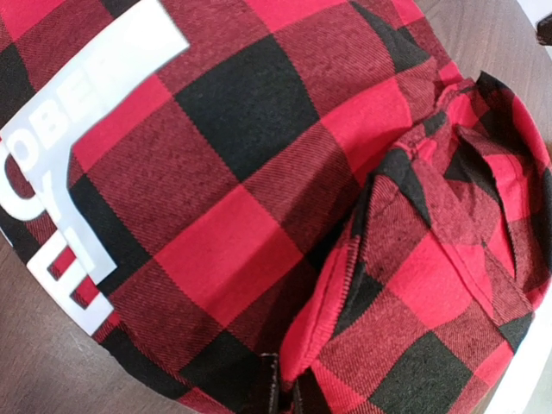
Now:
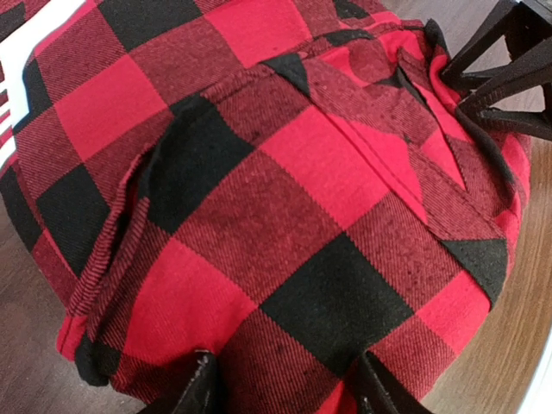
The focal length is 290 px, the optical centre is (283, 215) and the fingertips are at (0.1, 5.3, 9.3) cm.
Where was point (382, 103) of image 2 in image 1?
[465, 208]
